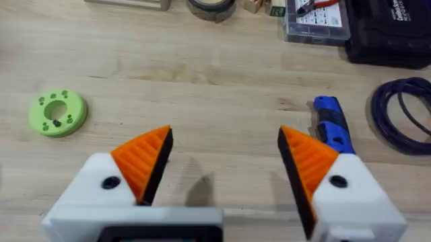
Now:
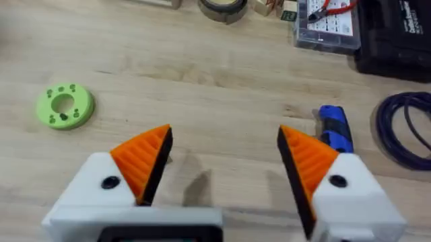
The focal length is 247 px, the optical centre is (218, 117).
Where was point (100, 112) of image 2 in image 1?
[94, 117]
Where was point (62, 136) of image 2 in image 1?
[57, 143]
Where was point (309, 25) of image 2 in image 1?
[298, 19]
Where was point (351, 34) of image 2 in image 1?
[340, 25]
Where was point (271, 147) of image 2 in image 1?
[268, 142]
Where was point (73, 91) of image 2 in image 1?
[66, 97]
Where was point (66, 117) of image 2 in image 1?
[59, 124]
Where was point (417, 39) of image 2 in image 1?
[406, 26]
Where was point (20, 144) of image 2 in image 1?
[14, 154]
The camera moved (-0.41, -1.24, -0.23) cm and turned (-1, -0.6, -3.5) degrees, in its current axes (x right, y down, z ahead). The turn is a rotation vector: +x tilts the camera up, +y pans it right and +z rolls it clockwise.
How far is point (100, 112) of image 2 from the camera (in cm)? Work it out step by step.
In image 1: (94, 117)
Lens distortion: small
Without the rotation = (94, 117) rotated by (1, 0.6, 3.5) degrees = (98, 105)
Shift in y = 105 - 112 = -7 px, too small to triangulate
Estimated depth ≈ 44.8 cm
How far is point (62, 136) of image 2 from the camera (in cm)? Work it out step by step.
In image 1: (57, 143)
Lens distortion: small
Without the rotation = (57, 143) rotated by (1, 0.6, 3.5) degrees = (60, 129)
Shift in y = 129 - 136 = -7 px, too small to triangulate
Estimated depth ≈ 42.7 cm
